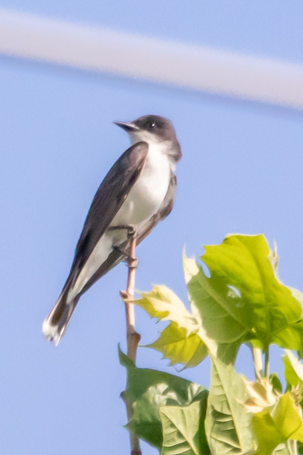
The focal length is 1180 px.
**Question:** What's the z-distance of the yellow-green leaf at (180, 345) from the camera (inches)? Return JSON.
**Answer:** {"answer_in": 34.2}

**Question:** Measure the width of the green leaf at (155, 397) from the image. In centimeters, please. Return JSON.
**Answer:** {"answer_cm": 7.7}

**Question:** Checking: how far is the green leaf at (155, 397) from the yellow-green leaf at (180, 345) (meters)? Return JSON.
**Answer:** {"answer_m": 0.045}

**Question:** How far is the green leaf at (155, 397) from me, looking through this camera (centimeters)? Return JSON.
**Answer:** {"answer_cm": 84.6}

